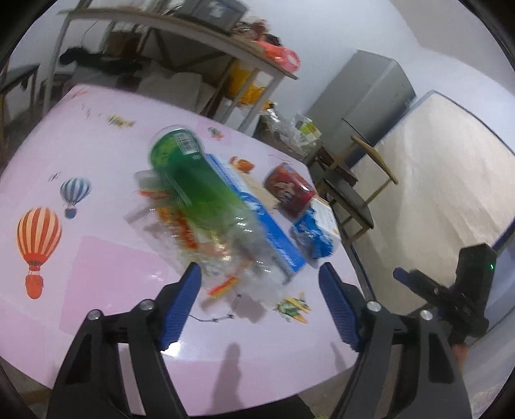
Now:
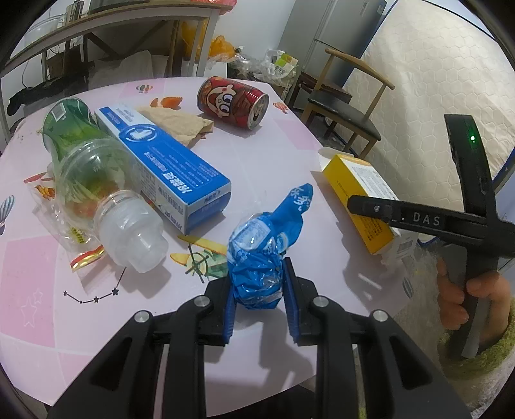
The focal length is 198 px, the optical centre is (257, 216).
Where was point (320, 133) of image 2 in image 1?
hidden
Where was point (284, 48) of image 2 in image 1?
[312, 117]
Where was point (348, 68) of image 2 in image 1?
[361, 152]
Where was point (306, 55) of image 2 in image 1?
[329, 131]
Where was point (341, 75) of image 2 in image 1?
[354, 157]
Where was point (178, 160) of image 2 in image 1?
[281, 240]
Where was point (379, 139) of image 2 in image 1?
[371, 227]
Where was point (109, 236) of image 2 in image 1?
[265, 285]
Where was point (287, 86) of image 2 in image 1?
[303, 154]
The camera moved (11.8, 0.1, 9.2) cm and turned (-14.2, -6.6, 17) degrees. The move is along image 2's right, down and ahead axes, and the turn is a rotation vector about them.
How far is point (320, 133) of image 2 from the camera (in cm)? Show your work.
Same point in image 1: hidden, so can't triangulate
Depth ~ 146.9 cm
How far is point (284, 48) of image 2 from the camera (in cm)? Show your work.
Same point in image 1: (312, 117)
Lens distortion: too large to triangulate
Depth ~ 144.1 cm
